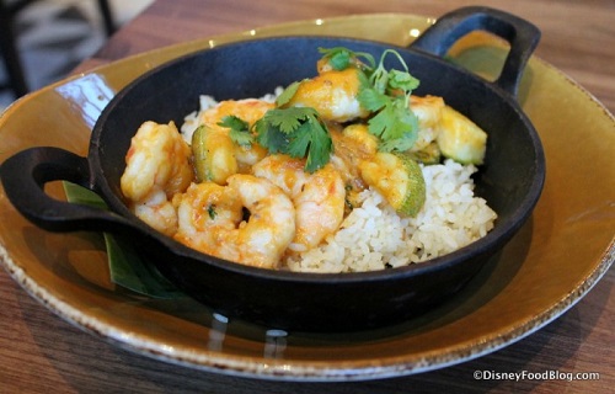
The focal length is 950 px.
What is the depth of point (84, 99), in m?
0.469
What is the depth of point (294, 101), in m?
0.430
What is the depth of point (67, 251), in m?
0.388
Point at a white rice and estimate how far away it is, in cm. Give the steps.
Pixel: (388, 227)
Opposite edges: (183, 136), (488, 229)
Apparent span = sqrt((488 - 183)^2 + (229 - 136)^2) = 319 px
Physical span: about 13.9 cm
Depth = focal length * physical span / apparent span = 950 * 13.9 / 319 = 41.4 cm
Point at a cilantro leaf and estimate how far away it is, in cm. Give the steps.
Pixel: (295, 134)
Opposite edges: (258, 120), (331, 150)
Apparent span = sqrt((331 - 258)^2 + (150 - 120)^2) = 79 px
Physical span: about 3.3 cm
Depth = focal length * physical span / apparent span = 950 * 3.3 / 79 = 39.7 cm
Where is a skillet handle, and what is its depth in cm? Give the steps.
Pixel: (488, 24)
Opposite edges: (429, 27), (533, 51)
Apparent span = sqrt((533 - 429)^2 + (51 - 27)^2) = 107 px
Physical span: about 5.6 cm
Depth = focal length * physical span / apparent span = 950 * 5.6 / 107 = 49.7 cm
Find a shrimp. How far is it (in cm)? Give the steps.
Pixel: (229, 223)
Opposite edges: (177, 211), (294, 229)
Apparent span = sqrt((294 - 177)^2 + (229 - 211)^2) = 118 px
Physical span: about 4.8 cm
Depth = focal length * physical span / apparent span = 950 * 4.8 / 118 = 38.6 cm
